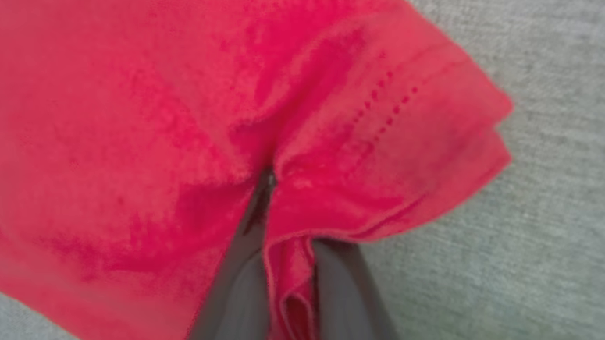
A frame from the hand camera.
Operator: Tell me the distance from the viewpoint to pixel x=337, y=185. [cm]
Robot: about 9.2 centimeters
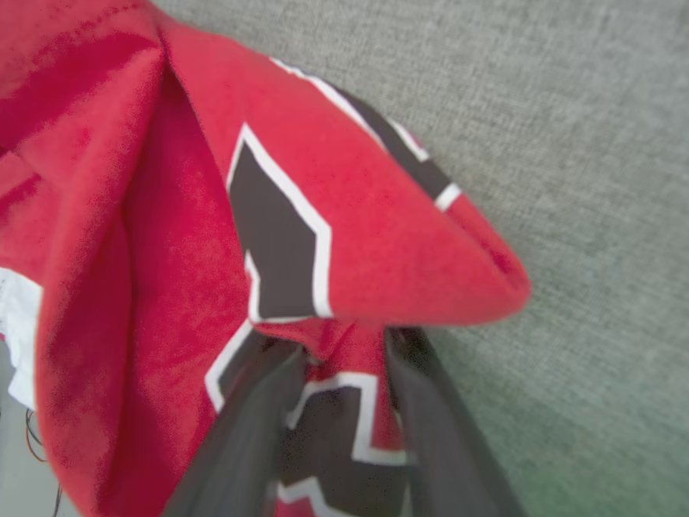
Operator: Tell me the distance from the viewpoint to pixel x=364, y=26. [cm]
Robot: about 8.7 centimeters
